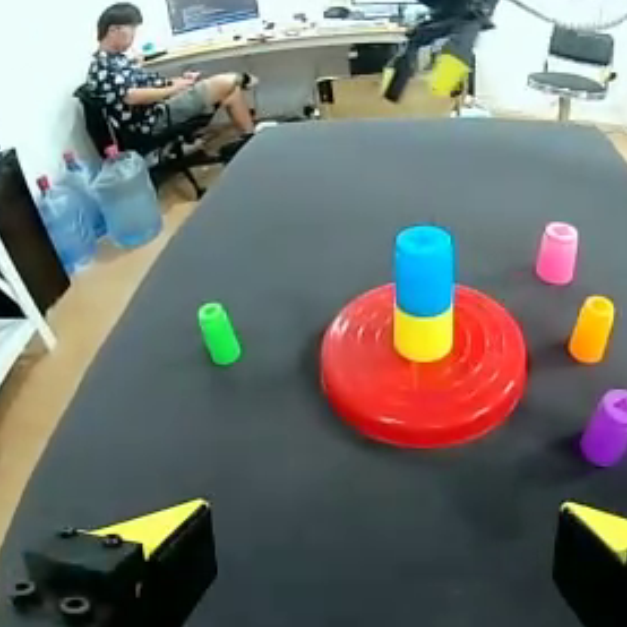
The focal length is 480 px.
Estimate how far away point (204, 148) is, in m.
2.153
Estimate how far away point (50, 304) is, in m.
1.565
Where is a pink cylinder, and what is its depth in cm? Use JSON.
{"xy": [557, 241], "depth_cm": 44.5}
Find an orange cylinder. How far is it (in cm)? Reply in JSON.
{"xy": [598, 313], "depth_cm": 36.4}
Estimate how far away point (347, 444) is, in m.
0.350
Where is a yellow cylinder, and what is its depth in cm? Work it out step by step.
Pixel: (422, 338)
Endpoints: (394, 335), (451, 335)
Span in pixels = 451 − 394 = 57 px
Real span ≈ 4.3 cm
Distance from the camera = focal length × real span ÷ span in pixels = 480 × 4.3 ÷ 57 = 36.2 cm
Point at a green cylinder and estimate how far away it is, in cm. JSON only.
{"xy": [220, 342], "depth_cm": 40.2}
